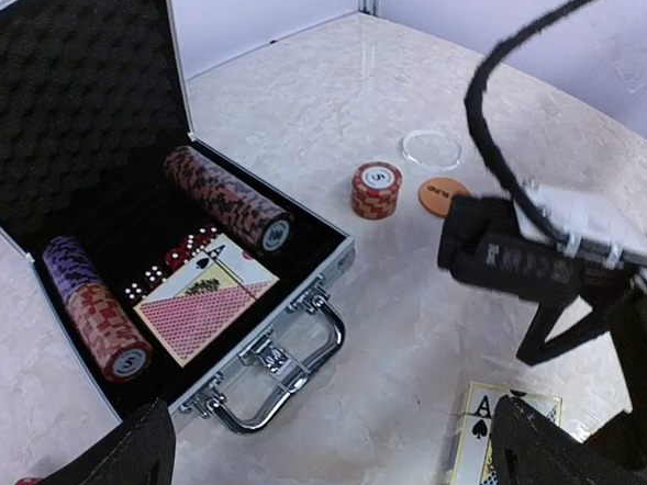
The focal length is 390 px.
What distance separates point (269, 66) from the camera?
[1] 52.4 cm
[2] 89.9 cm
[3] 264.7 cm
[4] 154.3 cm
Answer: 1
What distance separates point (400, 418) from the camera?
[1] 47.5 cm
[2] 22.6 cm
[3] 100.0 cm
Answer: 2
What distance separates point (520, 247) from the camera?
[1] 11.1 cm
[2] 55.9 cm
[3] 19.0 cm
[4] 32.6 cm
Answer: 1
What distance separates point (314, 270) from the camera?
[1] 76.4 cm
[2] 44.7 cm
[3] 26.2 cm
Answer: 3
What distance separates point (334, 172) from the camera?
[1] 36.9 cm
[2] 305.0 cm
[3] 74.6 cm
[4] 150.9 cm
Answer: 1
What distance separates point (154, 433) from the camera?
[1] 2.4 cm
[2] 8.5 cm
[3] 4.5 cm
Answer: 2
